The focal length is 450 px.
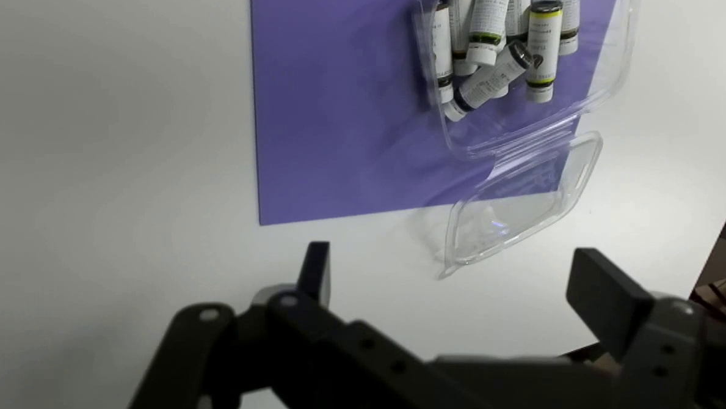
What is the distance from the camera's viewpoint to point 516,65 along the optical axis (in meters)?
0.34

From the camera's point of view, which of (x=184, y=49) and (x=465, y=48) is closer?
(x=184, y=49)

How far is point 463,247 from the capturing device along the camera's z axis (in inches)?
19.48

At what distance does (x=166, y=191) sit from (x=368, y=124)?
0.553 ft

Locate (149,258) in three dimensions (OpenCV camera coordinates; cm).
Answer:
(-17.4, 4.4, 36.7)

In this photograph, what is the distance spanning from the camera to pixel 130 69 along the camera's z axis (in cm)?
29.8

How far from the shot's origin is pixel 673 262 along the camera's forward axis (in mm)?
675

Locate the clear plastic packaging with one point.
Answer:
(622, 66)

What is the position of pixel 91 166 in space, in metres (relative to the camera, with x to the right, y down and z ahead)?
(-0.191, -0.027, 0.319)

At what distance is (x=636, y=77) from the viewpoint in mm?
463

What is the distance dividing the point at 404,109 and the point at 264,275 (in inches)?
7.77

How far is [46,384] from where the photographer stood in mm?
389

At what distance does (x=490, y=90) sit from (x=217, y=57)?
0.21 m

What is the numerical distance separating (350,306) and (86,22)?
334 mm

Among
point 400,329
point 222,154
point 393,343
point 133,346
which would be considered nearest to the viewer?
point 393,343

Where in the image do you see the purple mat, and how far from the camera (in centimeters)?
(335,110), 36.2 centimeters

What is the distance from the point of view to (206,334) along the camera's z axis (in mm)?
100

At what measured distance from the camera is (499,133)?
43.6 centimetres

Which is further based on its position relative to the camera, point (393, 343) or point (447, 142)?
point (447, 142)
